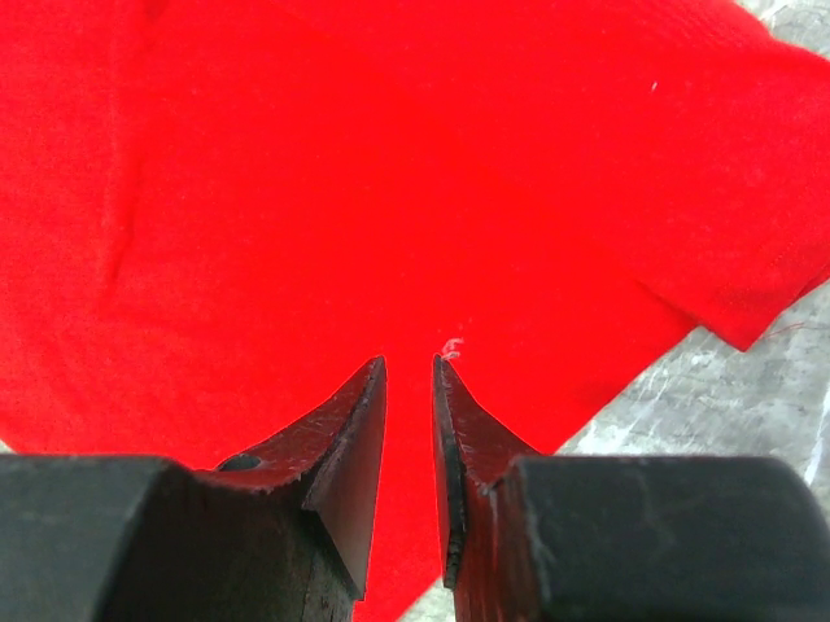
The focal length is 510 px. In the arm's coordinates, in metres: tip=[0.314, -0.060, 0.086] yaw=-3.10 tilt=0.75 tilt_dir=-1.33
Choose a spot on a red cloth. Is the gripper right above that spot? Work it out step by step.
Red cloth: at (261, 195)
Spot straight below the gripper: (445, 326)
Gap right in the picture ≈ -0.084 m
Gap up in the picture ≈ 0.058 m
Picture right, in the arm's axes = (cos(yaw), sin(yaw)) = (cos(-3.10), sin(-3.10)) = (-0.999, -0.042)
Picture up, in the arm's axes = (-sin(yaw), cos(yaw)) = (0.042, -0.999)
Move = gap right × picture right + gap up × picture up = -0.084 × (-0.999, -0.042) + 0.058 × (0.042, -0.999) = (0.086, -0.054) m
New position = tip + move = (0.314, -0.060) + (0.086, -0.054) = (0.400, -0.114) m
Length of the move = √(0.086² + (-0.054)²) = 0.102 m
Lined up (within 0.02 m)? 0.102 ≥ 0.02, so no
